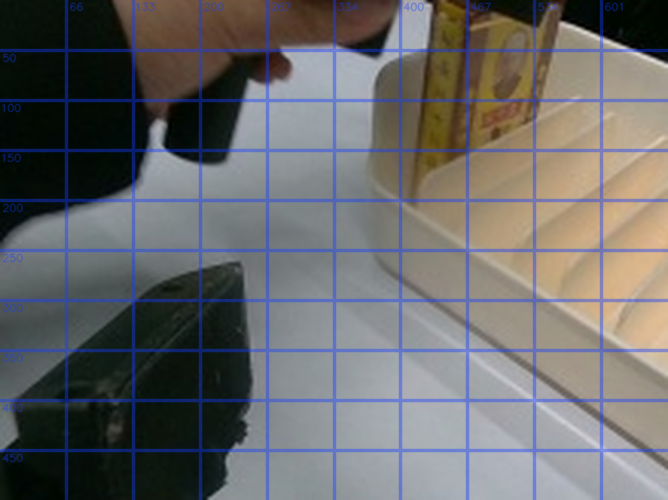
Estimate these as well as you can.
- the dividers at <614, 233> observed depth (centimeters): 24.9
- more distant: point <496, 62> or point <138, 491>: point <496, 62>
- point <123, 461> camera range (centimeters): 6.6
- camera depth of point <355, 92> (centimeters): 46.8
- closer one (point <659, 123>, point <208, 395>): point <208, 395>
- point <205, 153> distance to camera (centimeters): 26.9
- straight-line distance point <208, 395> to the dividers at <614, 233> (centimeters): 21.2
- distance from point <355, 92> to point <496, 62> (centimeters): 20.3
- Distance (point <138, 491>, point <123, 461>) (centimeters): 0.5
